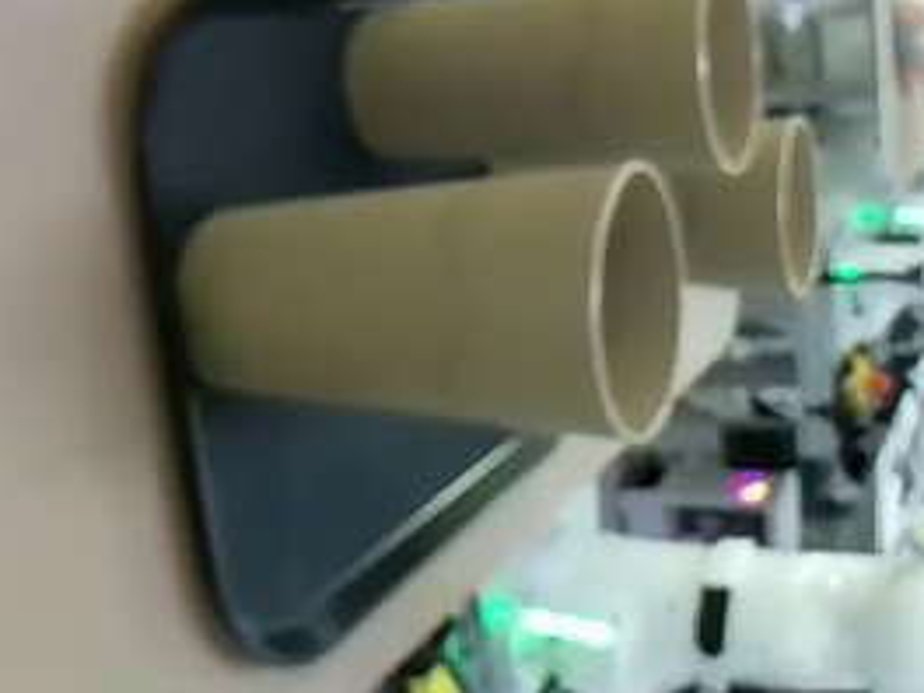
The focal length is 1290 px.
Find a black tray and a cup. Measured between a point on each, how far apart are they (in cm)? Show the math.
Black tray: pixel (320, 505), depth ≈ 51.7 cm
Cup: pixel (628, 61), depth ≈ 45.9 cm
Difference across the image ≈ 20.7 cm
Depth difference = 51.7 - 45.9 = 5.8 cm
Total distance = sqrt(difference across the image^2 + depth difference^2) = sqrt(20.7^2 + 5.8^2) = 21.5 cm
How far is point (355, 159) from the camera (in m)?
0.536
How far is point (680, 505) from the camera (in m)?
3.262
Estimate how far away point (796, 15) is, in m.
2.249
